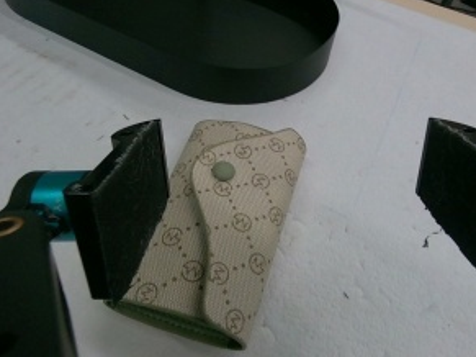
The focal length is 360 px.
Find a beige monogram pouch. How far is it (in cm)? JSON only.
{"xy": [193, 295], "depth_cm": 13.5}
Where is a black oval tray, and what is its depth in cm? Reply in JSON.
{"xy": [223, 28], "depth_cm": 29.0}
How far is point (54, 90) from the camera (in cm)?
22.6
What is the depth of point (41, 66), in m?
0.240
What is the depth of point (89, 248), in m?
0.073
